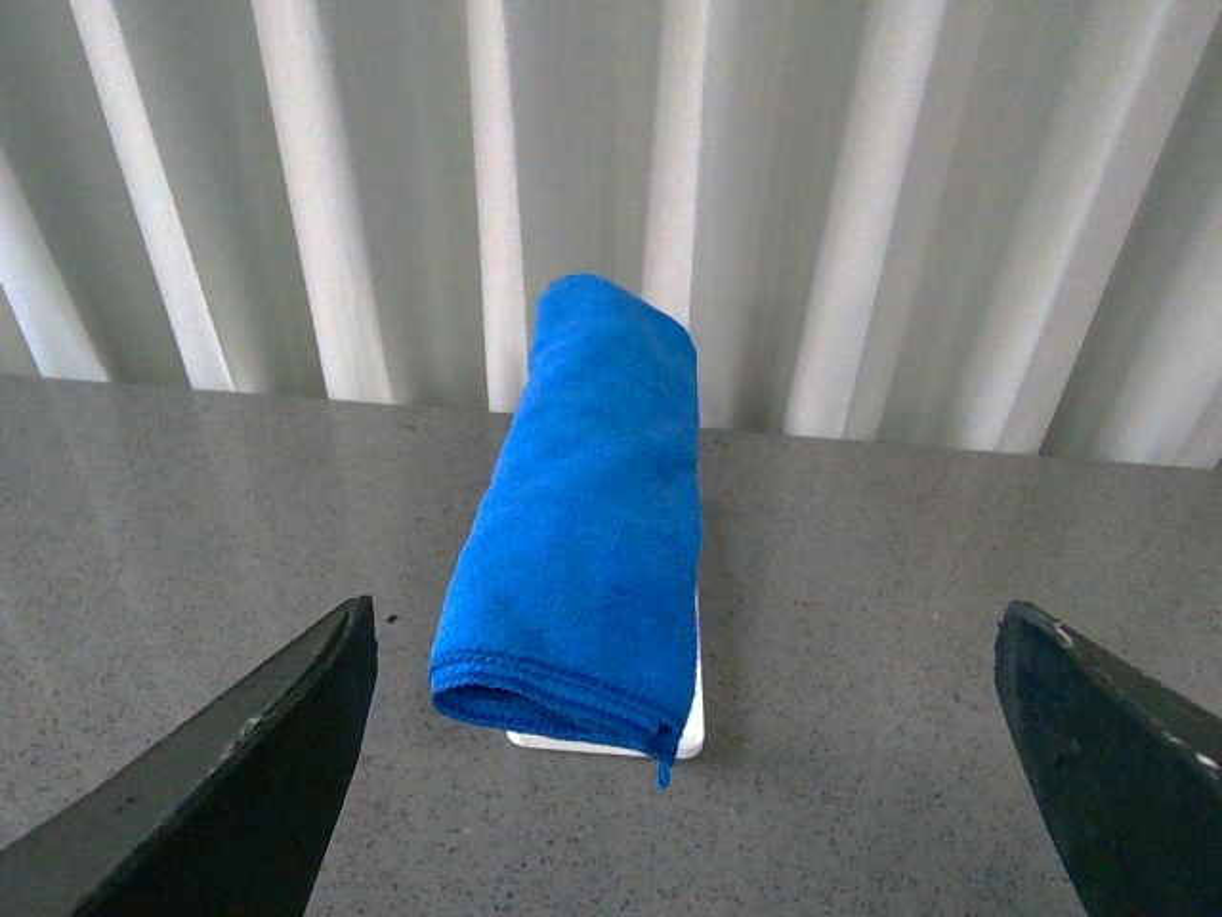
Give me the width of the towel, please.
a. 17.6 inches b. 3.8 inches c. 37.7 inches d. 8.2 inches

b. 3.8 inches

